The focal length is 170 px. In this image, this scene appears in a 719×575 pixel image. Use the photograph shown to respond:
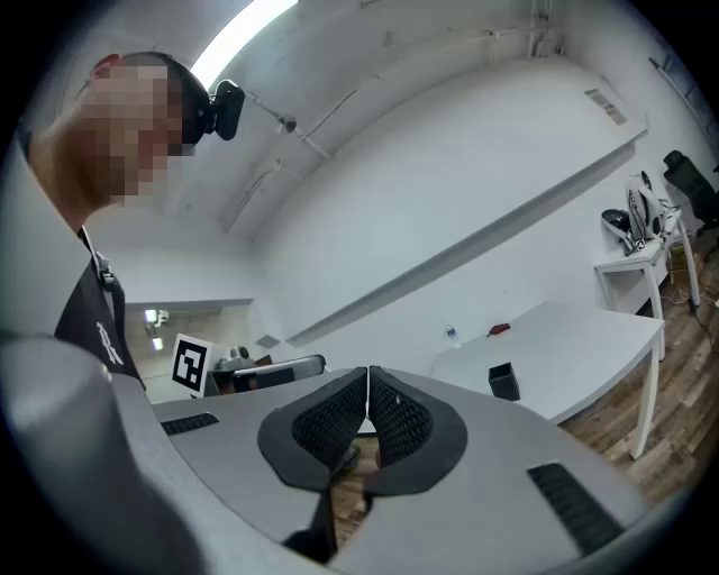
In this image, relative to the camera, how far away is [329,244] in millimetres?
1514

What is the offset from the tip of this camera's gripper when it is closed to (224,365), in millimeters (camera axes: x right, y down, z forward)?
(-146, 38, 41)

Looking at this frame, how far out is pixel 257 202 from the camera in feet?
5.733

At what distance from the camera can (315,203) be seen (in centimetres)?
162.1

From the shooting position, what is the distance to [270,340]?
5.759 feet

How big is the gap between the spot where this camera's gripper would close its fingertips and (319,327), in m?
1.711

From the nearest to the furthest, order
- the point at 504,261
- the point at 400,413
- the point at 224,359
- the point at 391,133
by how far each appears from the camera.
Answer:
the point at 400,413 → the point at 224,359 → the point at 504,261 → the point at 391,133

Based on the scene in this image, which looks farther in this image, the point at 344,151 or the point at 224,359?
the point at 344,151

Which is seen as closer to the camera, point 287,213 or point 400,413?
point 400,413

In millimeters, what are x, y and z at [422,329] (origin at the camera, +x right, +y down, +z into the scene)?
(482, 359, 1275)

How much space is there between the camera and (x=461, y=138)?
100.0 cm

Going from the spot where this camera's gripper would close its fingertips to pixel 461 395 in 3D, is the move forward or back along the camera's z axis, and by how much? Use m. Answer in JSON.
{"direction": "back", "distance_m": 0.038}

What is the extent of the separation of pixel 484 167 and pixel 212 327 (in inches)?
195.77

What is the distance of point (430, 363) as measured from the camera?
1244 millimetres

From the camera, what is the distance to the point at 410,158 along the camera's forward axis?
3.905ft

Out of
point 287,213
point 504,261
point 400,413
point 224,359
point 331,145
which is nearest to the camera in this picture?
point 400,413

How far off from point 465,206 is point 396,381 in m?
1.313

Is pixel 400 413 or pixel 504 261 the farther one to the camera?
pixel 504 261

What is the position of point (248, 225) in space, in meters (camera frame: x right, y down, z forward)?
(-1.497, -0.783, 1.939)

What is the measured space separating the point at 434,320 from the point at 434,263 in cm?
44.3

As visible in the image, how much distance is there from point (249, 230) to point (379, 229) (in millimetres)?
1832

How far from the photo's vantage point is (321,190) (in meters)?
1.591

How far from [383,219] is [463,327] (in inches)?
40.69

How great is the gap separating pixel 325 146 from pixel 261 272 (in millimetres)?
1664

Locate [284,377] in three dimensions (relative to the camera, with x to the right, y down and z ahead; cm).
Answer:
(-8.3, 10.1, 16.0)

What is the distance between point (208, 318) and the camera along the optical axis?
3.117 metres

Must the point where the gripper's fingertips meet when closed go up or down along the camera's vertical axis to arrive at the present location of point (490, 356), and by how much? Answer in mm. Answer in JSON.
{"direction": "down", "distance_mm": 351}
